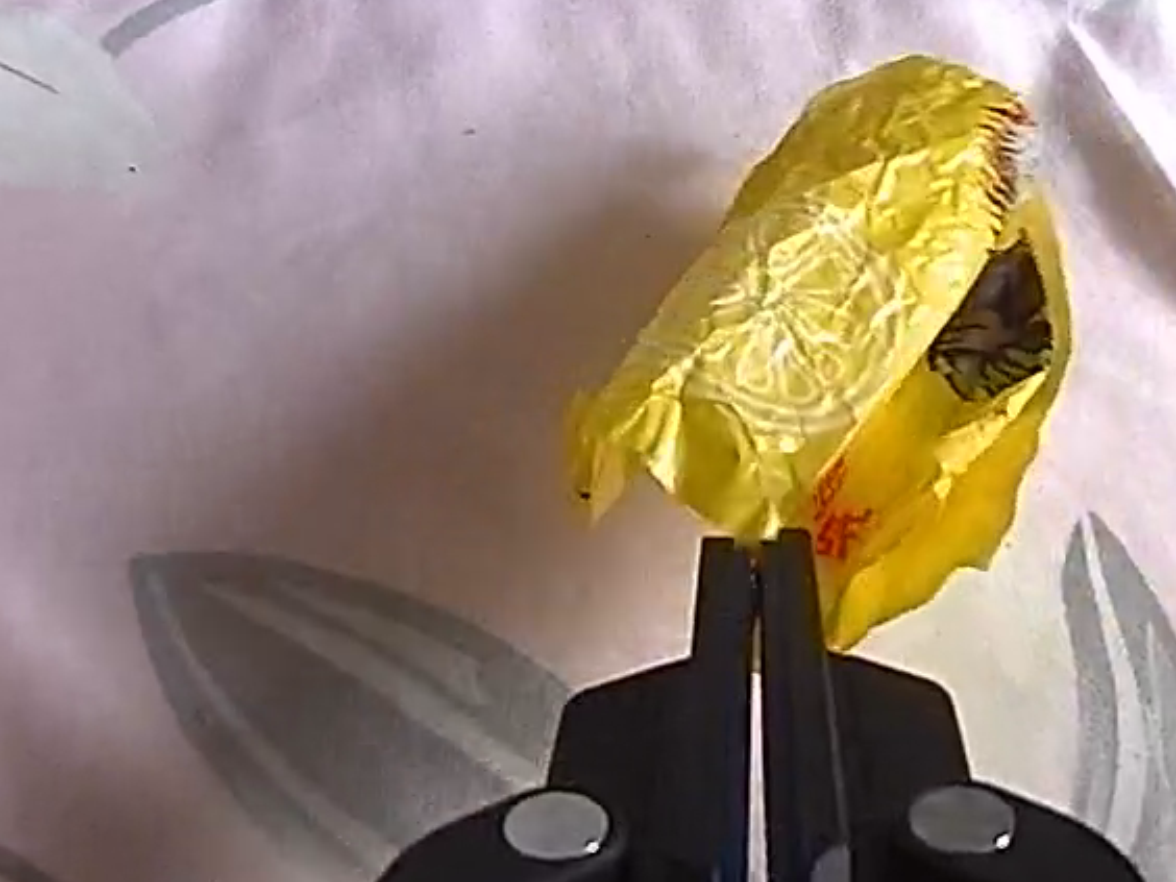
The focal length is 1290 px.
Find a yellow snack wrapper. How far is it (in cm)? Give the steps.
Pixel: (853, 365)
Edges: (714, 237), (1025, 469)
Size in the image = √((1025 − 714)² + (469 − 237)²) = 388 px
Actual size ≈ 4.6 cm
Depth = focal length × actual size ÷ size in the image = 1290 × 4.6 ÷ 388 = 15.3 cm
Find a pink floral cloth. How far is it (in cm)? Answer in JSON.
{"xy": [42, 507], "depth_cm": 14.4}
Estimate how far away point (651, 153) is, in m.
0.20
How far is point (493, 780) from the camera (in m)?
0.14
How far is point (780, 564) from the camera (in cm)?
11.5
